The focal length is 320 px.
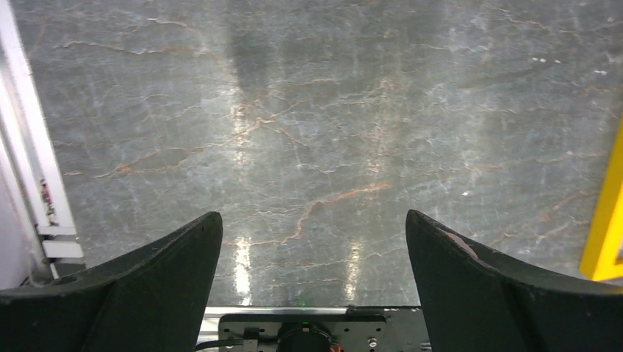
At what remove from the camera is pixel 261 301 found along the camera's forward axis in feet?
1.178

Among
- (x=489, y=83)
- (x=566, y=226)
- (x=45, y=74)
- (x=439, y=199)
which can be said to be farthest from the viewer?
(x=566, y=226)

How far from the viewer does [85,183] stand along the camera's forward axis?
273mm

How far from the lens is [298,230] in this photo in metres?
0.318

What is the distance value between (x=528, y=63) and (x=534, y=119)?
0.054 meters

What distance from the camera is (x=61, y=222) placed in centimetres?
30.4

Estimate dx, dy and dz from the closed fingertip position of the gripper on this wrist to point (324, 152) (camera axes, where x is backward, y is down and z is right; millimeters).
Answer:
(-132, -40, 9)

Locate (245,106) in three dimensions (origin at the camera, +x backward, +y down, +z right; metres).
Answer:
(-0.256, -0.057, -0.057)

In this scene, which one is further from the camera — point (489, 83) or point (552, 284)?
point (489, 83)

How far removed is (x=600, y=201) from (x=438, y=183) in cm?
19.0

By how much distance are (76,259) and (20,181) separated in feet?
0.310

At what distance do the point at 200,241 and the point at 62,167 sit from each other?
0.741 ft

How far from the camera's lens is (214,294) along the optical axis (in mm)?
347

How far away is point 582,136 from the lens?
0.299 m

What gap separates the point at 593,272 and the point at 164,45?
1.655ft

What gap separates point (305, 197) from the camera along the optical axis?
30.1cm

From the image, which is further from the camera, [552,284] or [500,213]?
[500,213]

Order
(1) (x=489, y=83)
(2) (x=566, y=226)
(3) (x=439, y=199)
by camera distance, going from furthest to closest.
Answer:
1. (2) (x=566, y=226)
2. (3) (x=439, y=199)
3. (1) (x=489, y=83)

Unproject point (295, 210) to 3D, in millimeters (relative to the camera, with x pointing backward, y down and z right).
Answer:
(-307, 33, -20)

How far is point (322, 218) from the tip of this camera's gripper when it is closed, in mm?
167

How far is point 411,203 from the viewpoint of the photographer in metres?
0.316

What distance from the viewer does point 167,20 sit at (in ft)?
0.730

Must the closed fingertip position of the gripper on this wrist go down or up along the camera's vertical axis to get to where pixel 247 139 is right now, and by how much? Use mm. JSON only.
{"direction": "up", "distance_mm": 50}

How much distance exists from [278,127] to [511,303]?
223 mm

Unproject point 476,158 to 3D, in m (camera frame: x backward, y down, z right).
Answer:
(-0.299, -0.018, 0.151)

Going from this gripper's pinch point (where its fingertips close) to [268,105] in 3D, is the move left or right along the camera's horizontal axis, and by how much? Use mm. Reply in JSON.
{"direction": "left", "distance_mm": 37}

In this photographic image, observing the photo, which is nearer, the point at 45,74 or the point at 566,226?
the point at 45,74
